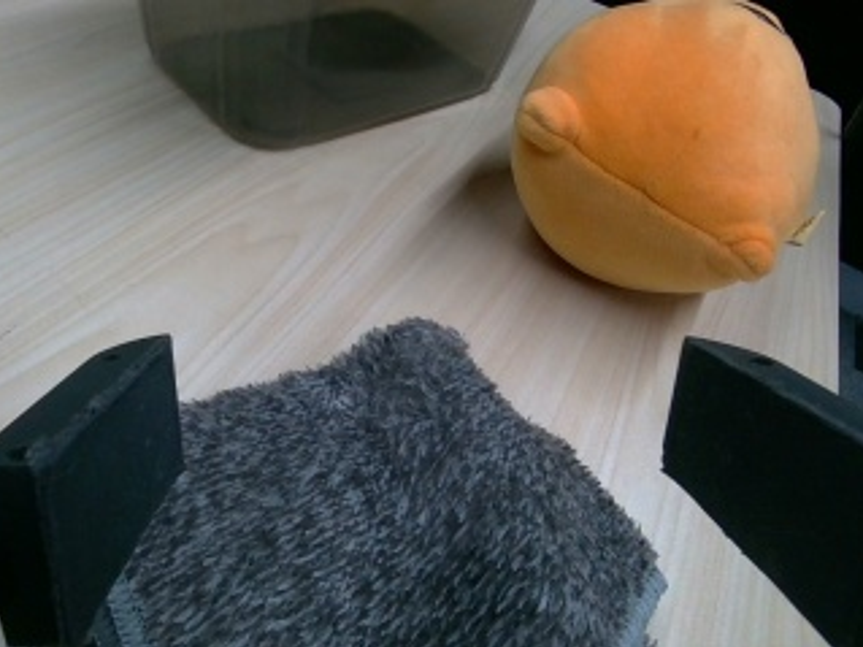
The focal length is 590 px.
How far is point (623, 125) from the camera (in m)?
0.210
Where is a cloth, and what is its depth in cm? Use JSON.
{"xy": [393, 515], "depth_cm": 14.8}
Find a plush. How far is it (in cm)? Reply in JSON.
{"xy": [664, 144], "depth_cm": 20.7}
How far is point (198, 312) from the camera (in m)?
0.221
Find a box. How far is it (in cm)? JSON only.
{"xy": [325, 63], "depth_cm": 27.2}
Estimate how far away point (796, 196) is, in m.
0.217
